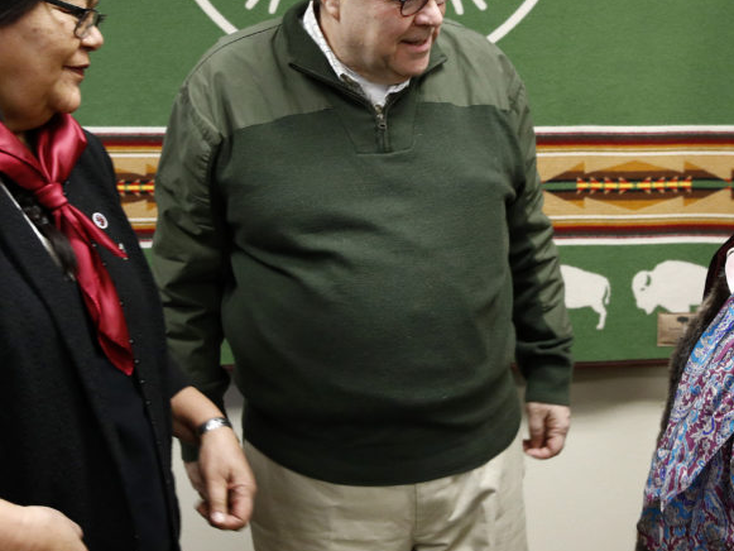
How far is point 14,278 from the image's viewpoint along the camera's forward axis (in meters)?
1.13

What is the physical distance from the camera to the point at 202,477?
1.53 meters

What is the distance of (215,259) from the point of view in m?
1.79

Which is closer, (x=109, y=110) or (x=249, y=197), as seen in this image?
(x=249, y=197)

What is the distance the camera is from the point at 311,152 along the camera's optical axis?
1693 mm

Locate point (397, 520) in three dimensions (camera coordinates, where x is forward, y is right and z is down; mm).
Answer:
(1799, 50, 401)

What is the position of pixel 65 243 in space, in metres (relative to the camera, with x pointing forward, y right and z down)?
(1.22, -0.34, -0.04)

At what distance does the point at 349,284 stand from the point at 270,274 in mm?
135

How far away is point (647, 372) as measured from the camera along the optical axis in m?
2.53

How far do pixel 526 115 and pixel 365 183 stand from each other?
40 cm

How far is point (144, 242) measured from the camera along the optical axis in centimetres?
233

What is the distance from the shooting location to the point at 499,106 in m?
1.84

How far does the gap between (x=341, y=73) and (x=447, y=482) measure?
0.69 meters

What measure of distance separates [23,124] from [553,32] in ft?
4.45

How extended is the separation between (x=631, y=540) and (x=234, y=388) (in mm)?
1032

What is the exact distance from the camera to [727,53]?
232 centimetres

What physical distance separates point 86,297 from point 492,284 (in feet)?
2.48

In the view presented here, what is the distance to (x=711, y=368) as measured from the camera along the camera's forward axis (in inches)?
61.1

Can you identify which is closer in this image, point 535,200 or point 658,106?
point 535,200

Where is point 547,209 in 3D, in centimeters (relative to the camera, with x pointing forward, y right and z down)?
(235, 40, -15)

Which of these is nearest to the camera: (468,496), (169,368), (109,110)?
(169,368)

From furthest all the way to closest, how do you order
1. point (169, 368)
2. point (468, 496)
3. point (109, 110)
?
1. point (109, 110)
2. point (468, 496)
3. point (169, 368)

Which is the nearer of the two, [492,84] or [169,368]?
[169,368]
